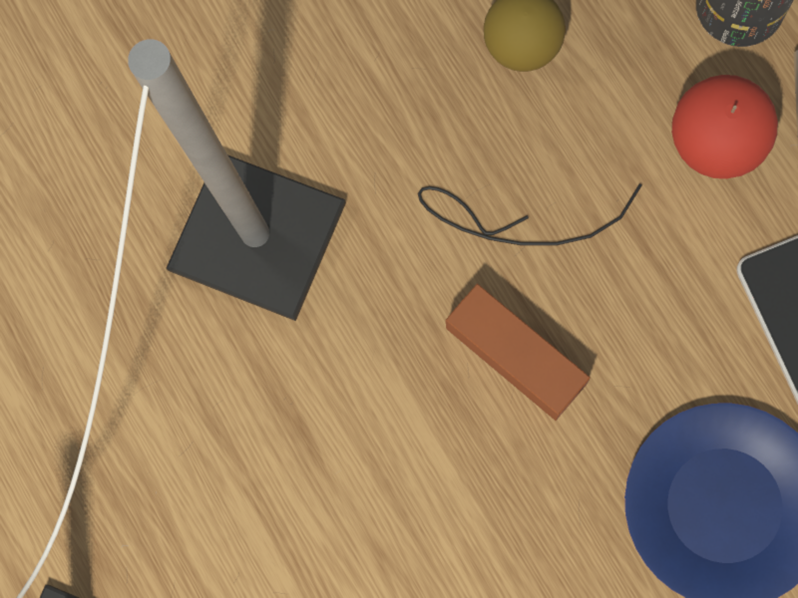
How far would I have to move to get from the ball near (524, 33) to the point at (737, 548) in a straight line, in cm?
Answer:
Estimated: 43.5 centimeters.
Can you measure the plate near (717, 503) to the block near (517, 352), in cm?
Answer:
Best guess: 19.5 centimeters.
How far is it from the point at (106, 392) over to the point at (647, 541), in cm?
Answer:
Roughly 44.6 centimeters in a straight line.
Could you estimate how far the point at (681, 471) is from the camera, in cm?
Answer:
112.9 centimeters, roughly.
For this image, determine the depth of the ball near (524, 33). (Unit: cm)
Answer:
I'd estimate 114.5 centimeters.
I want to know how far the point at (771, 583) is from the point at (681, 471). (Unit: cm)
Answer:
Roughly 10.7 centimeters in a straight line.
